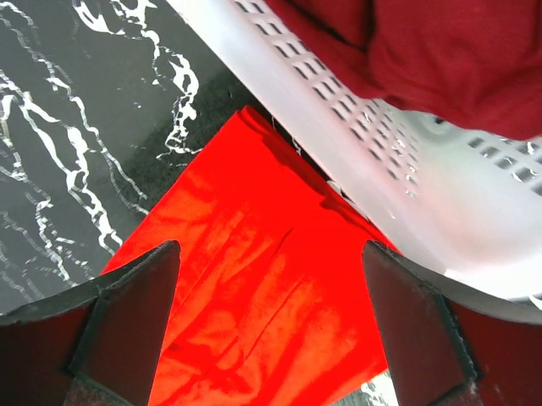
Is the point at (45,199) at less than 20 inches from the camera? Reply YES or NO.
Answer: YES
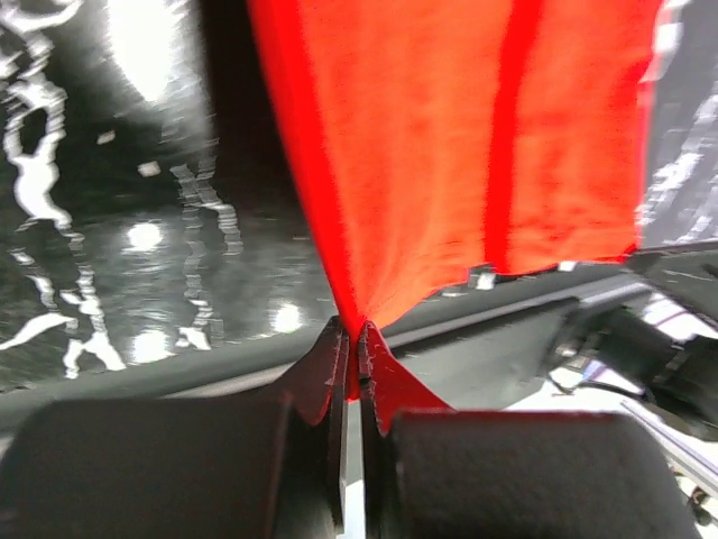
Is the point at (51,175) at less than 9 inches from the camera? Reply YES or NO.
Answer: YES
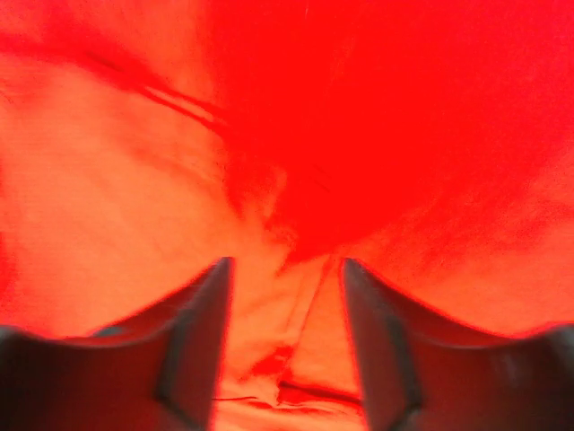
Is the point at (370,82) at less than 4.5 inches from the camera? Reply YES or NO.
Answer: NO
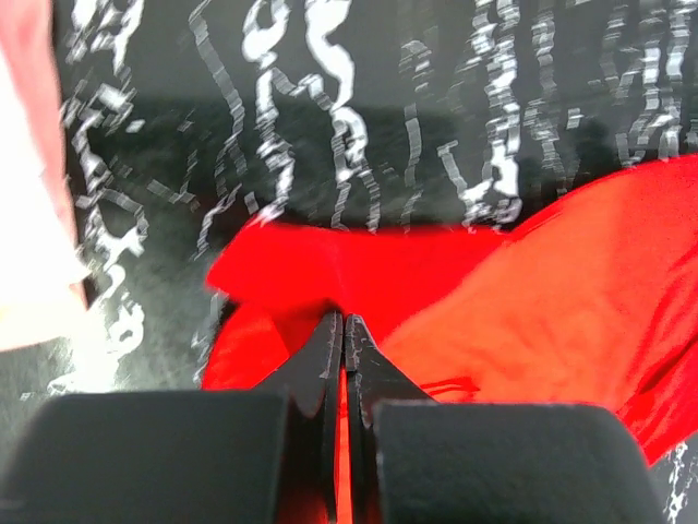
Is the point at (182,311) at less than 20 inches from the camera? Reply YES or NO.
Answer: YES
